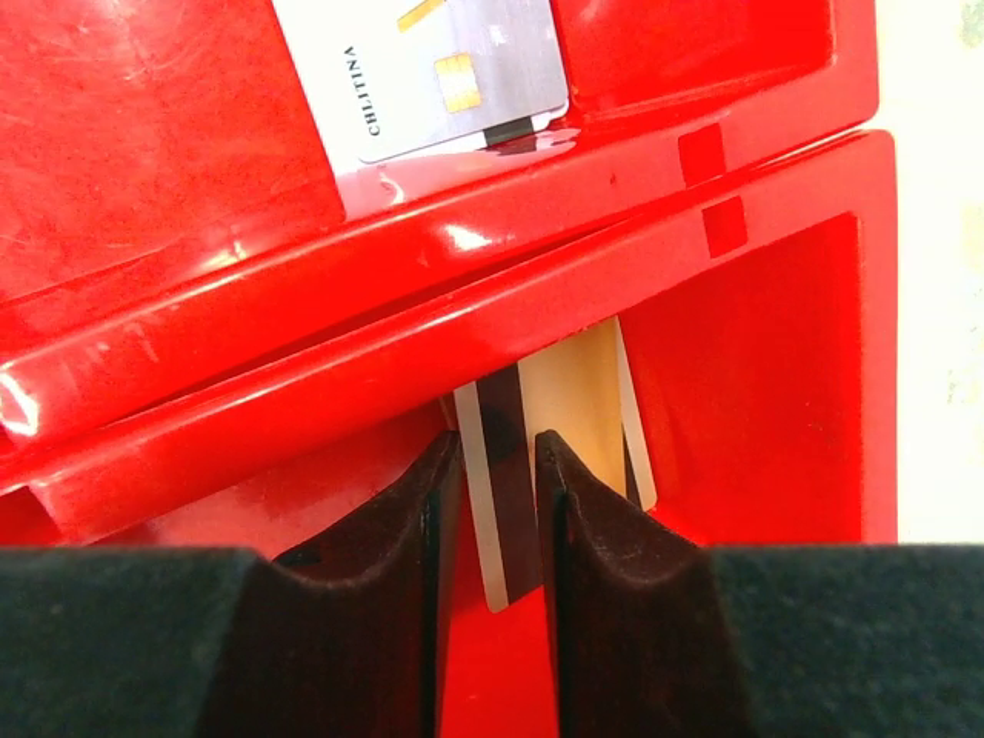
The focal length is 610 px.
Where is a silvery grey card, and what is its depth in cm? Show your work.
Pixel: (446, 69)
Opposite edges: (304, 87), (557, 43)
Size in pixels = sqrt((557 - 304)**2 + (87 - 43)**2) = 257 px
Real size ~ 5.9 cm
Distance = focal length * real size / size in pixels = 610 * 5.9 / 257 = 14.0 cm
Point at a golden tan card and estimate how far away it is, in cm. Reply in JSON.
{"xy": [581, 402], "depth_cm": 16.4}
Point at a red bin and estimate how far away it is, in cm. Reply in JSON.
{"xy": [738, 354], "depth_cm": 12.7}
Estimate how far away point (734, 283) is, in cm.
11.9
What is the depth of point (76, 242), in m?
0.116
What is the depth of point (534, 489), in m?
0.169
